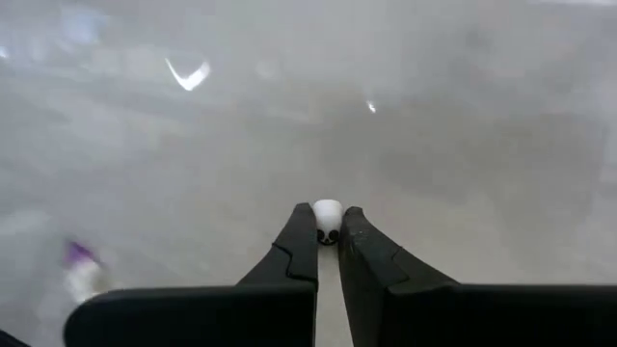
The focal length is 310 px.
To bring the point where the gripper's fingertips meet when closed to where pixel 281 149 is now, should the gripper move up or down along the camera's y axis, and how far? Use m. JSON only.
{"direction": "up", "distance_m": 0.029}

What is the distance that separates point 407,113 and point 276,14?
0.067m

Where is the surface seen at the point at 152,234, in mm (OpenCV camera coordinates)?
(-97, 39, 199)

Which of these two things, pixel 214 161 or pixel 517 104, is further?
pixel 214 161

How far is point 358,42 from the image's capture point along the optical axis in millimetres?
122

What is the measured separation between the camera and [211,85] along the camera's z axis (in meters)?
0.151

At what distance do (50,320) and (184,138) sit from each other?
0.873 feet

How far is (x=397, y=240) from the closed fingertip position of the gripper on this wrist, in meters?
0.045

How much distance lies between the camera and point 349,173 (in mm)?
139

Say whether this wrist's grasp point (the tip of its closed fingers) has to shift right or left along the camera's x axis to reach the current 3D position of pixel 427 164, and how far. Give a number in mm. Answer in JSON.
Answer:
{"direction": "right", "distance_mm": 37}

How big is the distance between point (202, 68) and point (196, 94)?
0.044ft

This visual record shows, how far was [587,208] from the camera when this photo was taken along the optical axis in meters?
0.112

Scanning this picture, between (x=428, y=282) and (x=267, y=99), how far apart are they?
0.348 feet

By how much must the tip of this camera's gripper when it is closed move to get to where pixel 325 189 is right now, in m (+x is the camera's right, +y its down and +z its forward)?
(-0.002, -0.011, 0.037)

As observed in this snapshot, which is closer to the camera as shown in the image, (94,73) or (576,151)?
(576,151)

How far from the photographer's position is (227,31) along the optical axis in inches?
5.51

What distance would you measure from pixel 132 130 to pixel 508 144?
0.184 m

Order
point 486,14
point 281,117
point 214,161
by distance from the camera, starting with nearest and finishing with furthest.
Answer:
point 486,14
point 281,117
point 214,161

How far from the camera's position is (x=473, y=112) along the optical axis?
0.115 metres

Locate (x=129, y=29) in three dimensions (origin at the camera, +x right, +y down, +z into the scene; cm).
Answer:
(-9.0, -7.3, 15.9)

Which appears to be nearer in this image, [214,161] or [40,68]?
[214,161]

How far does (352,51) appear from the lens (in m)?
0.124

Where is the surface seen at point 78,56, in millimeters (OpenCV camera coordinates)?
(-129, -66, 177)

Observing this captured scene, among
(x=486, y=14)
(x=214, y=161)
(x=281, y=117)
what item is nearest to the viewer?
(x=486, y=14)

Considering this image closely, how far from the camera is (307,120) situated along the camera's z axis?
0.456 ft

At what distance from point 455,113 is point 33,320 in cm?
40.9

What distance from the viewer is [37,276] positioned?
0.275 metres
